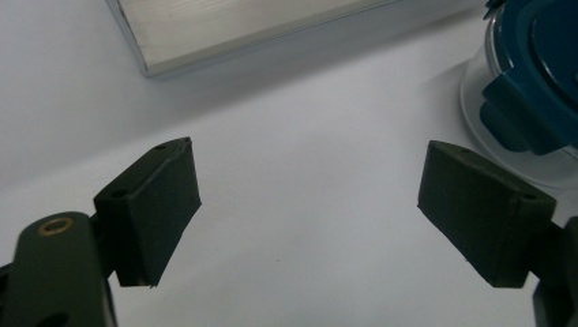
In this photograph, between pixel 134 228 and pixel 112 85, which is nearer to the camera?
pixel 134 228

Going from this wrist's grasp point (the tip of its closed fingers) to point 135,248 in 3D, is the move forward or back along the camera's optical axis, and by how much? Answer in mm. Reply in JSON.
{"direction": "back", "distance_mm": 35}

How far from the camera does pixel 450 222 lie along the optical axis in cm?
9.2

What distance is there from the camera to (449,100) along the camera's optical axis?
0.244 m

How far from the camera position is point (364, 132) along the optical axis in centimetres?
22.2

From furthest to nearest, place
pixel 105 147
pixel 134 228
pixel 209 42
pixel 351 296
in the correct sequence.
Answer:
pixel 209 42 > pixel 105 147 > pixel 351 296 > pixel 134 228

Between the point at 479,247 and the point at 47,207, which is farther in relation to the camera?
the point at 47,207

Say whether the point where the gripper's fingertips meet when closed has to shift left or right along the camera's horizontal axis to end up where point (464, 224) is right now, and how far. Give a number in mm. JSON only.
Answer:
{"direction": "right", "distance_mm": 47}

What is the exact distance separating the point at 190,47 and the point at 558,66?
0.235m

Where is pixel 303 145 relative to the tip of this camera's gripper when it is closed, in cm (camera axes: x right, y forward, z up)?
(0.5, 10.4, 0.9)

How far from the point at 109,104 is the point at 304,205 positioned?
0.504 feet

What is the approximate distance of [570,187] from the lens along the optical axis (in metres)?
0.221

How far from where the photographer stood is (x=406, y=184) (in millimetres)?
208

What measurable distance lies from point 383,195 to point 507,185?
13.1 centimetres

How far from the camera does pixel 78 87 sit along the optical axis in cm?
21.0

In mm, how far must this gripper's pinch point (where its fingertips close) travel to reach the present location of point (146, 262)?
60

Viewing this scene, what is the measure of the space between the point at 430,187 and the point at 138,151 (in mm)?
177

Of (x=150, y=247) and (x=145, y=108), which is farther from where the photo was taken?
(x=145, y=108)

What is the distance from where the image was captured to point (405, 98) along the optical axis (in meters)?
0.239

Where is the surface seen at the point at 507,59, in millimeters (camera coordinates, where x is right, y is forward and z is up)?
(124, 166, 59)

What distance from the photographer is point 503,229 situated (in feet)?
0.244

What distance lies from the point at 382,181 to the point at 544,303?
14.3 cm

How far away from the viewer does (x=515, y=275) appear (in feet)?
0.252

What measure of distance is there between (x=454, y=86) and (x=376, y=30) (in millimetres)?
84

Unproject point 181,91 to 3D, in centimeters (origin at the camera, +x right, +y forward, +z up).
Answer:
(-7.9, 21.8, 5.3)

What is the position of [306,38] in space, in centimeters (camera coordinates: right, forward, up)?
(1.4, 25.2, 10.7)

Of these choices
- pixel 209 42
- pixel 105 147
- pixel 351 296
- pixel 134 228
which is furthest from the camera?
pixel 209 42
